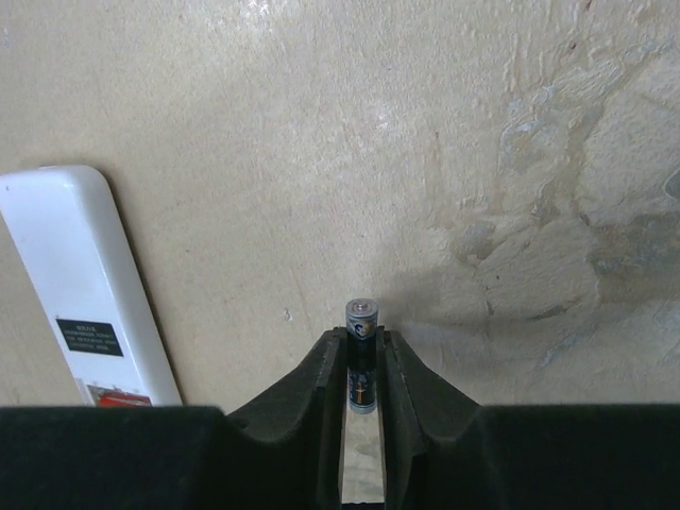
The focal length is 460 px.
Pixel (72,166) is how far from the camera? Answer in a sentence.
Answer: Along the camera's viewing axis, pixel (72,166) is 18.6 cm out.
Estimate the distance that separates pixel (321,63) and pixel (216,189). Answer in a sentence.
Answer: distance from pixel (321,63) to pixel (216,189) is roughly 6.2 cm
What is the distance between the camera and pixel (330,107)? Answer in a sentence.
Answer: Judging by eye, pixel (330,107) is 14.3 cm from the camera.
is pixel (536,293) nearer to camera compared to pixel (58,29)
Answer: yes
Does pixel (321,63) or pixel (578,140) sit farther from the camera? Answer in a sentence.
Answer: Between pixel (578,140) and pixel (321,63), the one that lies farther from the camera is pixel (321,63).
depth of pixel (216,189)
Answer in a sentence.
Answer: Along the camera's viewing axis, pixel (216,189) is 17.3 cm out.
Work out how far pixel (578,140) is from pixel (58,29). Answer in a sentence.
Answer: The actual distance between pixel (578,140) and pixel (58,29) is close to 18.4 cm.
